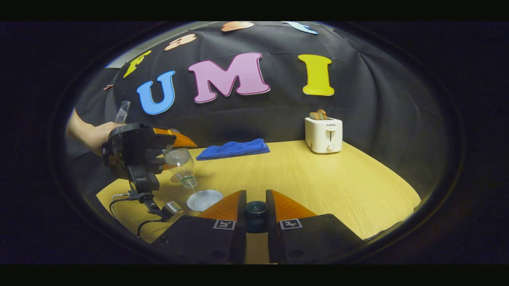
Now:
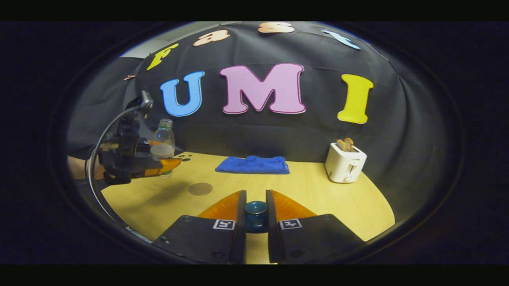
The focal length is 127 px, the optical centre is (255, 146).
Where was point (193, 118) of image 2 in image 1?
[168, 113]
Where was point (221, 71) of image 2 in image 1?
[189, 68]
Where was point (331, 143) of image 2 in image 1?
[306, 118]
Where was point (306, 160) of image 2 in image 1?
[286, 139]
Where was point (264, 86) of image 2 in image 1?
[228, 74]
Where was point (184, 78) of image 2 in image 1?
[157, 79]
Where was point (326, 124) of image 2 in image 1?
[295, 99]
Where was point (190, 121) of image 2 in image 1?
[166, 116]
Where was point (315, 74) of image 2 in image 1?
[274, 58]
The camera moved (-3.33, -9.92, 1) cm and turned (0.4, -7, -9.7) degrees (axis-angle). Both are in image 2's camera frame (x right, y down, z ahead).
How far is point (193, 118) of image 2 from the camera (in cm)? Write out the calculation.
Same point in image 1: (168, 113)
Lens distortion: too large to triangulate
Estimated depth ~ 66.6 cm
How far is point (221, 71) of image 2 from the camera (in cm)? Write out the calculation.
Same point in image 1: (189, 68)
Lens distortion: too large to triangulate
Estimated depth ~ 53.4 cm
